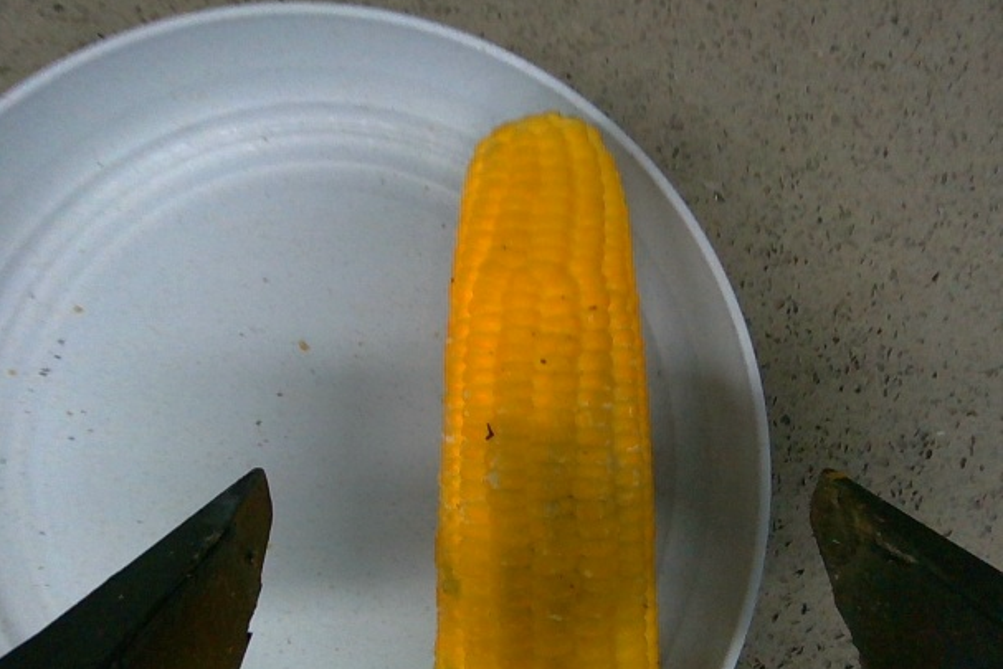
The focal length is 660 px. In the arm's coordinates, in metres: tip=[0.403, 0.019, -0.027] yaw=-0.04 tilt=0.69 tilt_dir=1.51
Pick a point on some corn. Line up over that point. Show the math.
Corn: pixel (546, 507)
Going straight down, the gripper lands at: (511, 477)
Gap right in the image ≈ 0.006 m
Gap up in the image ≈ -0.006 m
Image right, in the arm's axes = (cos(yaw), sin(yaw)) = (cos(-0.04), sin(-0.04)) = (0.999, -0.040)
Image up, in the arm's axes = (-sin(yaw), cos(yaw)) = (0.040, 0.999)
Move = gap right · image right + gap up · image up = 0.006 · (0.999, -0.040) + (-0.006) · (0.040, 0.999) = (0.006, -0.006) m
Target = tip + move = (0.403, 0.019) + (0.006, -0.006) = (0.409, 0.013) m
Length of the move = √(0.006² + (-0.006)²) = 0.008 m
Lined up before the move (within 0.02 m)? 0.008 < 0.02, so yes
